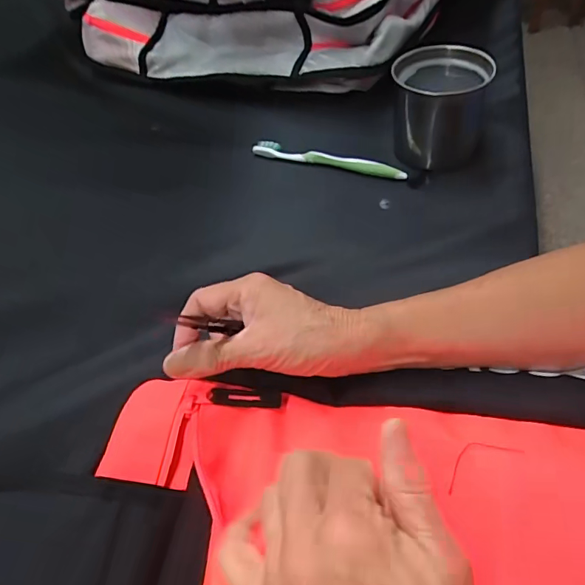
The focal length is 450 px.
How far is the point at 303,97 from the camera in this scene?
610 millimetres

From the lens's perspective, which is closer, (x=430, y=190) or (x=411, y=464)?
(x=411, y=464)

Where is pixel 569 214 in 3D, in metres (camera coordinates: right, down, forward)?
(1.027, -0.288, 1.559)

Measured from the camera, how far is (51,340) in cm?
42.1

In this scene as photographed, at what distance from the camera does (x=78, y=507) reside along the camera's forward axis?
0.27 metres

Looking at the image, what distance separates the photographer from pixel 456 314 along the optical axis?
0.30 meters

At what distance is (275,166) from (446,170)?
7.83 inches

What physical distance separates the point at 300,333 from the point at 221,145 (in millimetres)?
347

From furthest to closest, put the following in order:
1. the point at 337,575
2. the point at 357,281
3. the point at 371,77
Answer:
the point at 371,77, the point at 357,281, the point at 337,575

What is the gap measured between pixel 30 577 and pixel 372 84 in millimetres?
574

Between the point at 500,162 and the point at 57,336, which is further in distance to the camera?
the point at 500,162

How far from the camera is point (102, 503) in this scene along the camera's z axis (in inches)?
10.73

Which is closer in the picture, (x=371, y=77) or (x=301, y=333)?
(x=301, y=333)

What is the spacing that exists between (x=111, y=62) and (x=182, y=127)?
215 mm

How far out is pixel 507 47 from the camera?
62.8 centimetres

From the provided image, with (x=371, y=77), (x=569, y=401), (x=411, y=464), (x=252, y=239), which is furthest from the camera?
(x=371, y=77)

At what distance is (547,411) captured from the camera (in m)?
0.28

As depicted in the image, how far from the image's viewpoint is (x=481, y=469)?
0.842ft

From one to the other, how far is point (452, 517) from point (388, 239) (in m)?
0.25

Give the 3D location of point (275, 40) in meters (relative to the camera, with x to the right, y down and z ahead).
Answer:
(-0.021, -0.337, 0.597)

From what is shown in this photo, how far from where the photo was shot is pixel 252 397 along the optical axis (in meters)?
0.31

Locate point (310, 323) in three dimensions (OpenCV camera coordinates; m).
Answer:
(0.013, 0.020, 0.291)

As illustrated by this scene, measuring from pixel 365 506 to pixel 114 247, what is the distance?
15.25 inches
